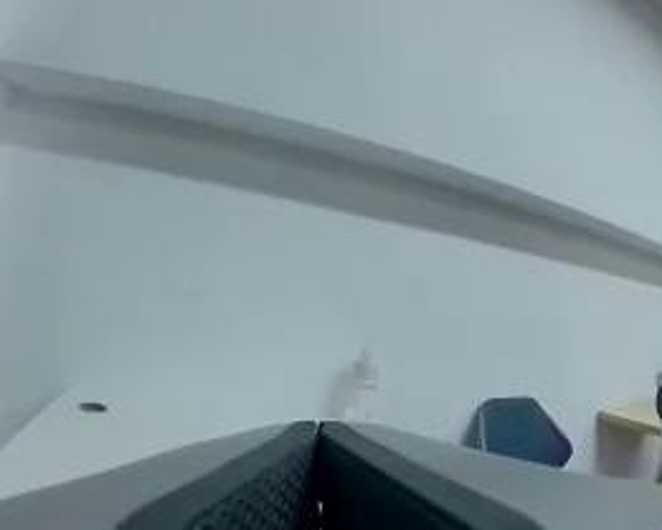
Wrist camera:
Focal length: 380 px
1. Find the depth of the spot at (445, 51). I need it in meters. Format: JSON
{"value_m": 0.983}
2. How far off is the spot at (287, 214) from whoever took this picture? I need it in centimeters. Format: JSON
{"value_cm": 97.3}
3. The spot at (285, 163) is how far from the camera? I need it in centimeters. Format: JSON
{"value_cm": 97.5}
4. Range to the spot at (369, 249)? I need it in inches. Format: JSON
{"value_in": 41.4}
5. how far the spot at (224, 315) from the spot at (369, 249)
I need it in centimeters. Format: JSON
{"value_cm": 42.4}
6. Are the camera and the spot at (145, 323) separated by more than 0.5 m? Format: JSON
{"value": true}
